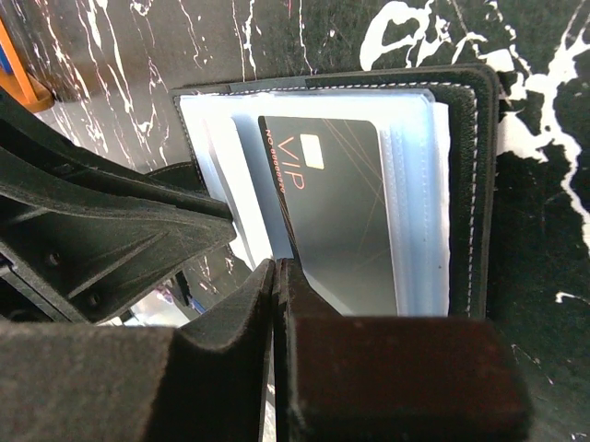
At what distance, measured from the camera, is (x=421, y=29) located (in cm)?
8.5

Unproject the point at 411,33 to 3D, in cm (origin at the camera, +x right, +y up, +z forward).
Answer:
(2.8, 4.6, 8.7)

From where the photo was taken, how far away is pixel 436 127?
0.283ft

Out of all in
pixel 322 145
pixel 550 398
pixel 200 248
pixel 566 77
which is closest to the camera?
pixel 550 398

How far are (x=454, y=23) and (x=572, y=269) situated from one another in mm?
64

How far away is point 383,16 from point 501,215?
5.9cm

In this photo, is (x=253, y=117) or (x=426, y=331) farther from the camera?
(x=253, y=117)

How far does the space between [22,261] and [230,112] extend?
0.10m

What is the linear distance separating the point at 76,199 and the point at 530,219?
0.15m

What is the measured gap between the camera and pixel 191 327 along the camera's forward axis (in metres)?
0.08

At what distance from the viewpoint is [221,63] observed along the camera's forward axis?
0.15 meters

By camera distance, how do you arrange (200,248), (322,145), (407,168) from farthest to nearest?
(200,248), (322,145), (407,168)

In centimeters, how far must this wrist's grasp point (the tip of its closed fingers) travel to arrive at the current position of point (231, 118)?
6.3

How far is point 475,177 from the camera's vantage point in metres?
0.09

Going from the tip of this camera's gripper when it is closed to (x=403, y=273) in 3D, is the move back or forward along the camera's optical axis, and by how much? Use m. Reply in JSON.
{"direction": "back", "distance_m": 0.035}

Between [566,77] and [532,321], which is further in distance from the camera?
[532,321]

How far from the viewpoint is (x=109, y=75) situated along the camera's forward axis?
0.806ft

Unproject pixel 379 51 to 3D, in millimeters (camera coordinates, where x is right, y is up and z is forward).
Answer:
(22, 46, 96)

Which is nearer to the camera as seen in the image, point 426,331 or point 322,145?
point 426,331

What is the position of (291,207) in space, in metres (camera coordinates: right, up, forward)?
(-0.002, 0.007, 0.145)

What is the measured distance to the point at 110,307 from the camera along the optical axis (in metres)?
0.17

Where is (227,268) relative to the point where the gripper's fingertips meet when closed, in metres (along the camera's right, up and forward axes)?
(-0.040, -0.014, 0.108)

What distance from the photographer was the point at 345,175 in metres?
0.11

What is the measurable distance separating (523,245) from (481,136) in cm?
3.1

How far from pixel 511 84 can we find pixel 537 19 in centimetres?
1.2

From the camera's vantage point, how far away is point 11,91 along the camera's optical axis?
392 mm

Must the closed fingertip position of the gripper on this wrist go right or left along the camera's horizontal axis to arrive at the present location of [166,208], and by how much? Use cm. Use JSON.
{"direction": "left", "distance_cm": 5.0}
